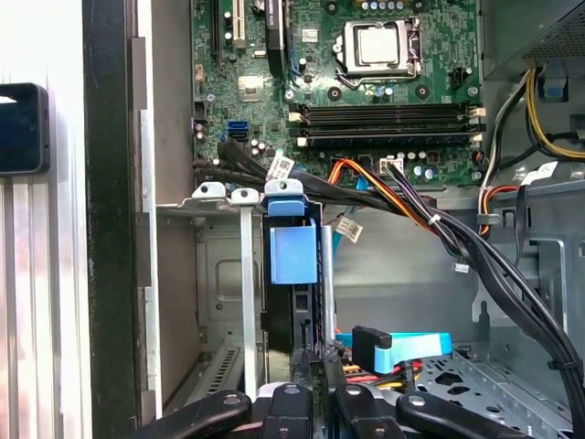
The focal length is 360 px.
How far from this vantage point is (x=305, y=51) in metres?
0.31

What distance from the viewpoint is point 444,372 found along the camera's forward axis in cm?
28.4

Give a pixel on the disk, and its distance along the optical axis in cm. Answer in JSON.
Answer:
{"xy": [291, 315], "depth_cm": 17.1}

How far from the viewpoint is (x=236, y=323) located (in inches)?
12.54

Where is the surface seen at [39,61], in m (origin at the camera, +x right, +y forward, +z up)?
(-0.227, 0.321, 0.146)

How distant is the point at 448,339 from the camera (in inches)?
6.25

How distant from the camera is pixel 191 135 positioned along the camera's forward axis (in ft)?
0.99

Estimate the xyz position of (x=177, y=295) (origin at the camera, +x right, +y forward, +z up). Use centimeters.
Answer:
(-8.2, 25.8, -5.2)

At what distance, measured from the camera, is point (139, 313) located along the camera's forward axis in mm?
153

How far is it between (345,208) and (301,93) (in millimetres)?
112

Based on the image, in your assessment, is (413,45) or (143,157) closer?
(143,157)

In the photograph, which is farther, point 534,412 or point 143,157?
point 534,412

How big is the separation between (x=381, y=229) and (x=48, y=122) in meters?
0.31

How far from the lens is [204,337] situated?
0.32 metres

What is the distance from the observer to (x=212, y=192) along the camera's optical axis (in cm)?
16.5

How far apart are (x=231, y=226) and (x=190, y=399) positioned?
0.15m

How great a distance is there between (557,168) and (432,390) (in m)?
0.17

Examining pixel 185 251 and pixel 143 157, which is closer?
pixel 143 157
